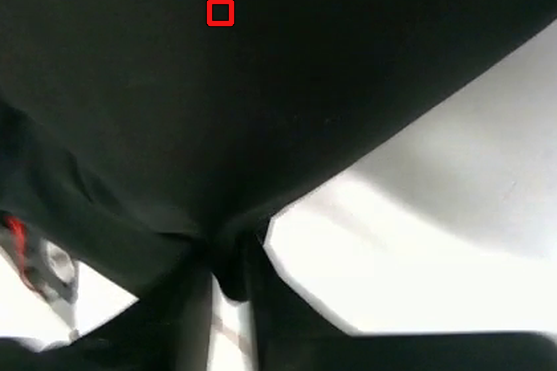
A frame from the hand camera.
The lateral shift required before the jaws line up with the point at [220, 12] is 0.2 cm to the left.
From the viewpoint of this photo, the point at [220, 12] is 13.6 cm away.
